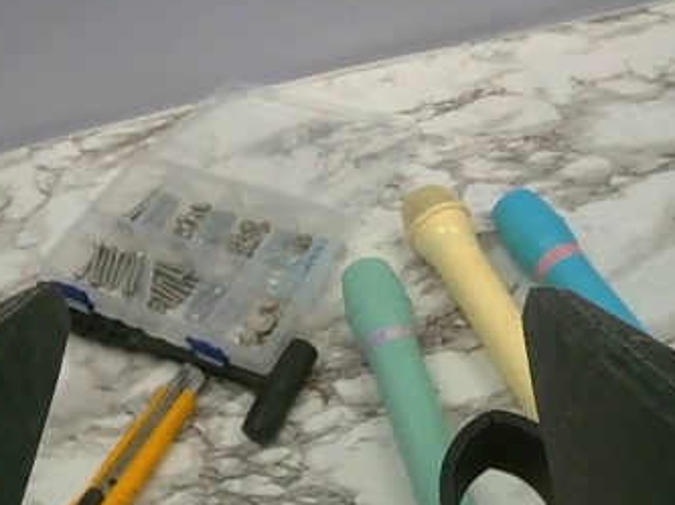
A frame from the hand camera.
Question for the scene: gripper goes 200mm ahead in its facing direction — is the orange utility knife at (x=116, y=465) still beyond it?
nope
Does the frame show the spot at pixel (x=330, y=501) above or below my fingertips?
In the frame, the spot at pixel (x=330, y=501) is below the fingertips.
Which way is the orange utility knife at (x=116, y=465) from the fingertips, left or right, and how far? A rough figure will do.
130mm to the left to line up with the orange utility knife at (x=116, y=465).
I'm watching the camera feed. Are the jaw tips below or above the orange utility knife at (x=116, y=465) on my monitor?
In the frame, the jaw tips are above the orange utility knife at (x=116, y=465).
